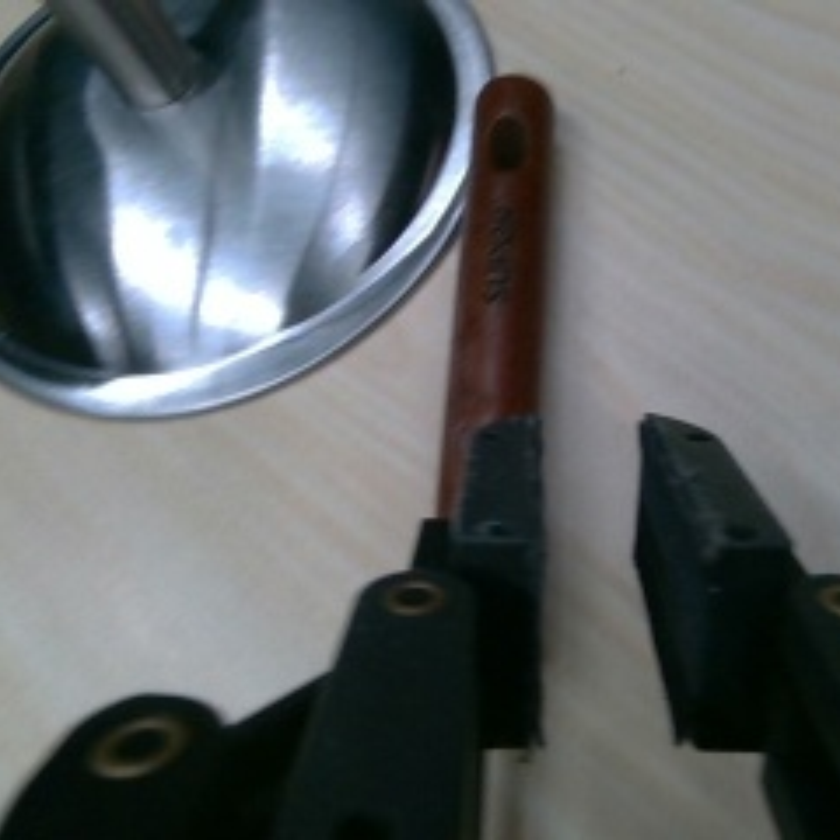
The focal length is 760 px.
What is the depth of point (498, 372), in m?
0.143
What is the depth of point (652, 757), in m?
0.131
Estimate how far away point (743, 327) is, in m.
0.155
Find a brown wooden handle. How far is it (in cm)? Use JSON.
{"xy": [502, 271], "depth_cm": 15.3}
